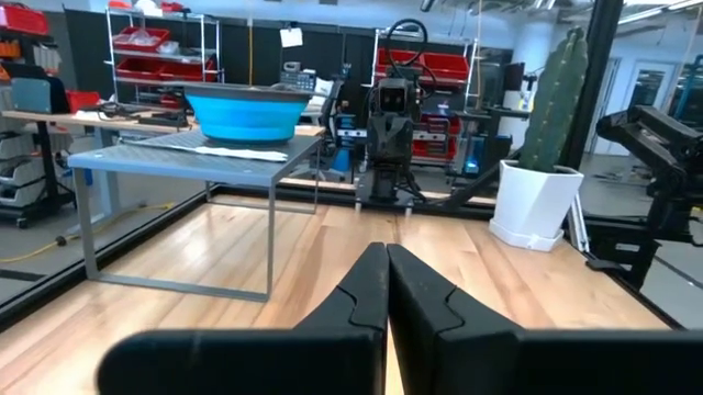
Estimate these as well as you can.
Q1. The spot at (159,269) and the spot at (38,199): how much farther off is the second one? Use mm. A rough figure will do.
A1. About 2010 mm.

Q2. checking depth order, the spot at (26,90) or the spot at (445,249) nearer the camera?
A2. The spot at (445,249).

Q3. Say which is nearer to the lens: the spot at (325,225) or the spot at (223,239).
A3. The spot at (223,239).

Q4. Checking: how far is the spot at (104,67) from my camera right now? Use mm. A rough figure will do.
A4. About 4391 mm.

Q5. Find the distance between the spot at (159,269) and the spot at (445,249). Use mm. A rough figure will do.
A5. About 430 mm.

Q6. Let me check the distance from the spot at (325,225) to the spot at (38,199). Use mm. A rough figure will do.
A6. About 2830 mm.

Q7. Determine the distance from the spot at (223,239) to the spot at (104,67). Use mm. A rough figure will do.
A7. About 5106 mm.

